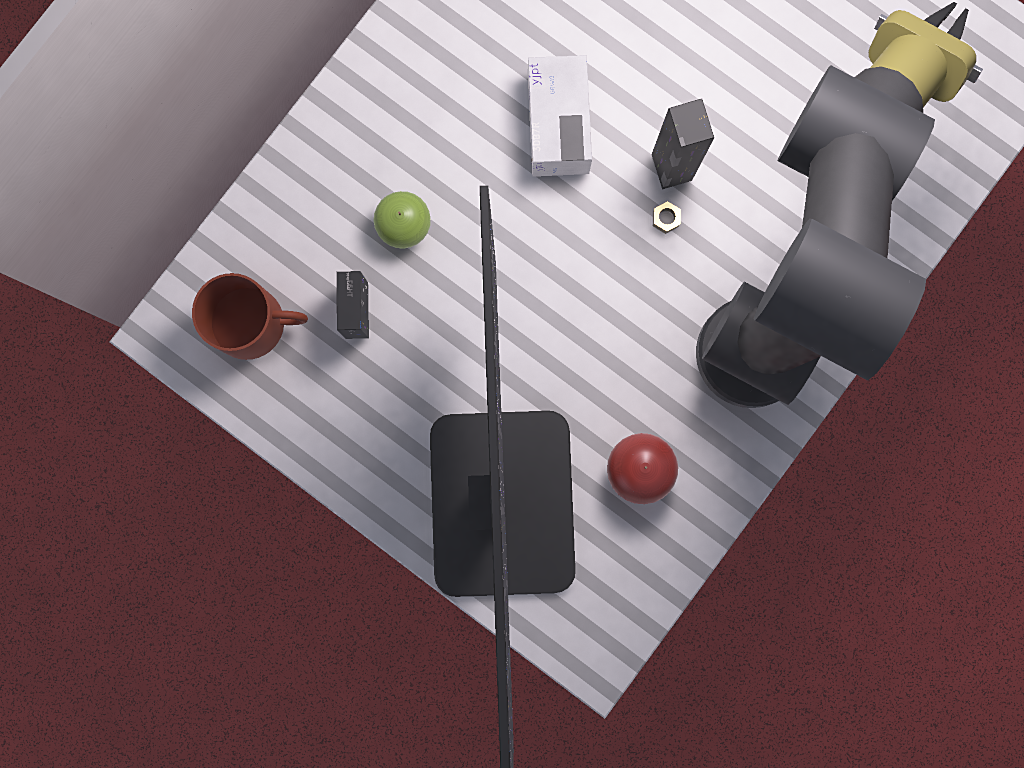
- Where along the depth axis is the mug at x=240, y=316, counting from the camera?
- 170 centimetres
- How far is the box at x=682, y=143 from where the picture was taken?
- 152 centimetres
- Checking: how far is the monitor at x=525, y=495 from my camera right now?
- 168 centimetres
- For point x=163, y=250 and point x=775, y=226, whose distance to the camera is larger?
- point x=163, y=250
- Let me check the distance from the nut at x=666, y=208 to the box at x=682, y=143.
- 19 centimetres
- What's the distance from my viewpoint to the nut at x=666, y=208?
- 170 centimetres
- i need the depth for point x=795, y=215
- 172 centimetres
